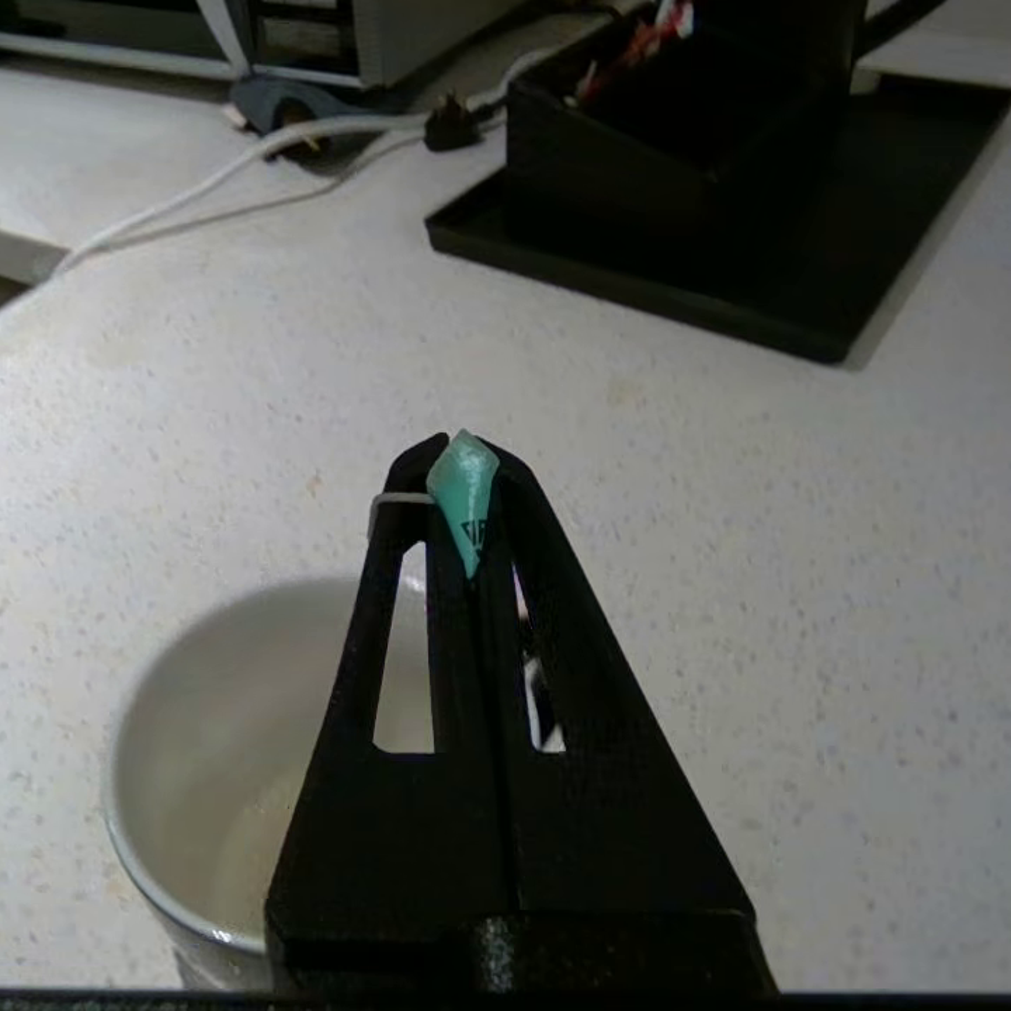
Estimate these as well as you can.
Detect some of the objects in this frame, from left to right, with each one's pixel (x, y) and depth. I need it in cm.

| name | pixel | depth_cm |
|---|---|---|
| white cup | [214, 744] | 21.3 |
| black power plug | [451, 125] | 63.3 |
| black box | [718, 120] | 54.0 |

